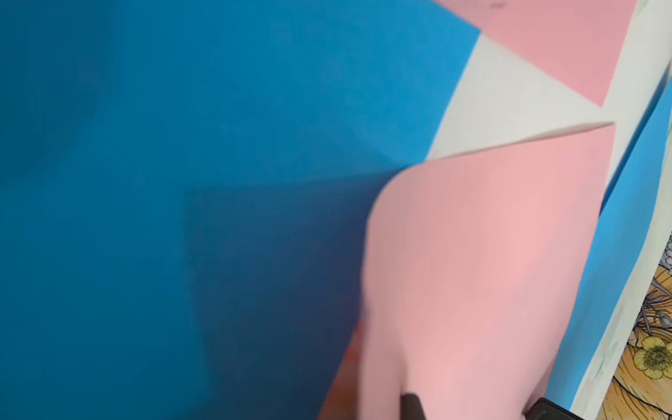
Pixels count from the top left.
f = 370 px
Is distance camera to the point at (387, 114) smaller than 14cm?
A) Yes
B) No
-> A) Yes
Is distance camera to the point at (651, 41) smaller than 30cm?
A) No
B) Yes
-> B) Yes
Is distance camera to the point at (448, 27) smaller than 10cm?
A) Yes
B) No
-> A) Yes
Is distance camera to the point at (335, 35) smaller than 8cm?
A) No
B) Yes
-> B) Yes
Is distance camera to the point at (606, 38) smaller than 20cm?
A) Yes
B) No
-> A) Yes
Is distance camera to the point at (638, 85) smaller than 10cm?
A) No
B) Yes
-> A) No
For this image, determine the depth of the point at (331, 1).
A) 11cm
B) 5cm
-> B) 5cm
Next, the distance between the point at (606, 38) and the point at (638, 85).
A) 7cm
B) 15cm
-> A) 7cm
